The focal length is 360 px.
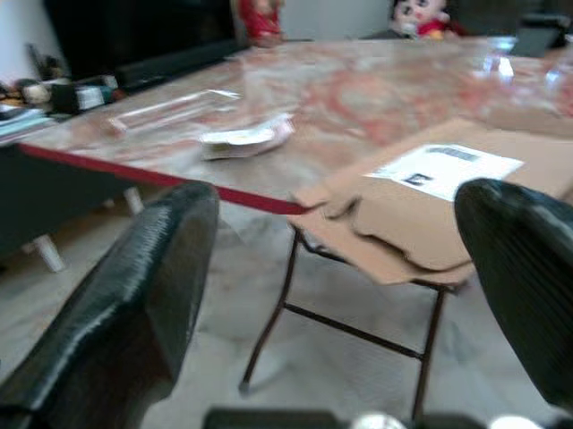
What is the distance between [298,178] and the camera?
1.154ft

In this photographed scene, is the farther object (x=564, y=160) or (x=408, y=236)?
(x=564, y=160)

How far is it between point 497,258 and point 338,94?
1.757ft

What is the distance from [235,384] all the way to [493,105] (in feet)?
2.80

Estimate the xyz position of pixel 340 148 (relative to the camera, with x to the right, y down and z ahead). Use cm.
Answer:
(6.1, -7.0, 40.0)

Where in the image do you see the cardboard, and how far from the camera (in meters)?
[418,196], 0.287 meters

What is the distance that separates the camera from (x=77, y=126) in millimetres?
578

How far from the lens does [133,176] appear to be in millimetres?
427

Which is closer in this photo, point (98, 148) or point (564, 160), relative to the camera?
point (564, 160)

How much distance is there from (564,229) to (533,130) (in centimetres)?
39.4

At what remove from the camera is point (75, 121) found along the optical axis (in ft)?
1.98

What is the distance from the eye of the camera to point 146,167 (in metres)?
0.41

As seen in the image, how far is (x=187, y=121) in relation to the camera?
20.97 inches

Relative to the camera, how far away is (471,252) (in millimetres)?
94

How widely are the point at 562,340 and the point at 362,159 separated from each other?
1.057ft

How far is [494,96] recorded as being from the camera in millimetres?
501

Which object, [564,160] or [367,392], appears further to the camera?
[367,392]

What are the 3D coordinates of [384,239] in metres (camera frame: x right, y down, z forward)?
(0.069, 0.019, 0.251)
